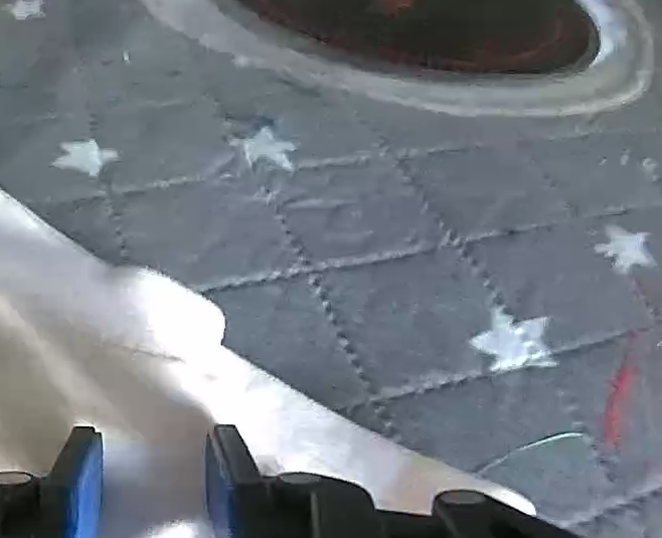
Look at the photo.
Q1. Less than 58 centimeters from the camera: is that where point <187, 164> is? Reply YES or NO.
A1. YES.

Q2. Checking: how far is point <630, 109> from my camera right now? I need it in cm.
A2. ~34.9 centimeters.

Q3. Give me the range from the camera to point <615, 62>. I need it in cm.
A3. ~38.8 centimeters.

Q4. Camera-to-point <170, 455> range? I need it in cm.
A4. ~15.0 centimeters.

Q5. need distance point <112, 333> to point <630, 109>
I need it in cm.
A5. ~28.9 centimeters.

